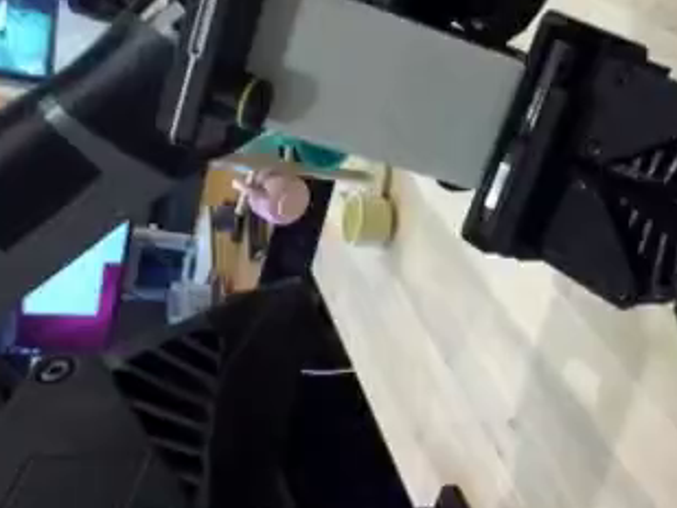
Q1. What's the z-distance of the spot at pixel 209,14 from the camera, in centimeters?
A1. 27.3

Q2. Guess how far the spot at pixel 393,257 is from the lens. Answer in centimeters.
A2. 79.5

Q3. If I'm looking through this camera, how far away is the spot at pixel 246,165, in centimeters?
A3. 83.2

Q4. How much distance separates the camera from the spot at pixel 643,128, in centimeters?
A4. 28.3

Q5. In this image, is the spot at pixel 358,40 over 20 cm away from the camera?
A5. yes

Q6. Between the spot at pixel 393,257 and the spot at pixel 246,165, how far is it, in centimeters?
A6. 17.5

